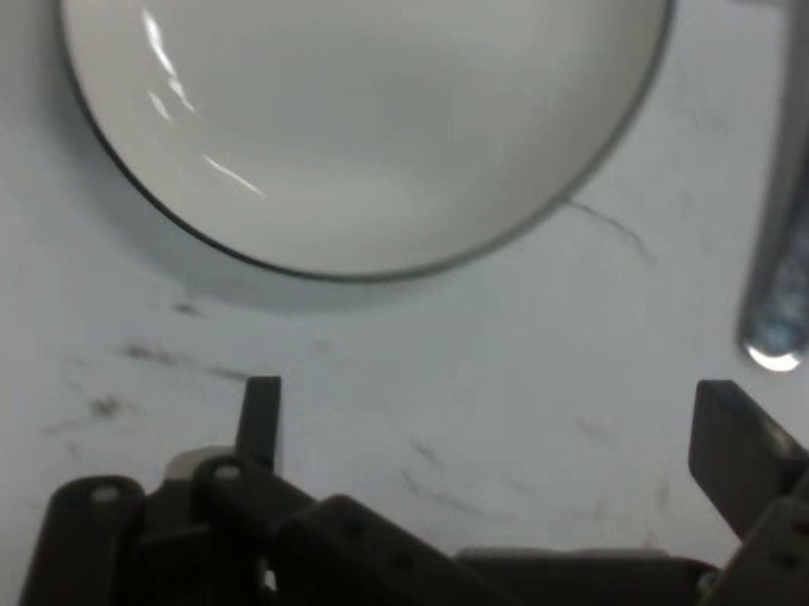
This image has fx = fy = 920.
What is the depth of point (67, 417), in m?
0.303
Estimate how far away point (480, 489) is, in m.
0.300
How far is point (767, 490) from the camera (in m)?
0.139
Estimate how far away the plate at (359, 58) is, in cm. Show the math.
Real size ≈ 16.9 cm
Opposite edges: (75, 77), (651, 77)
Size in pixels = 651 - 75 = 576 px
Distance = focal length · real size / size in pixels = 920 · 16.9 / 576 = 27.0 cm
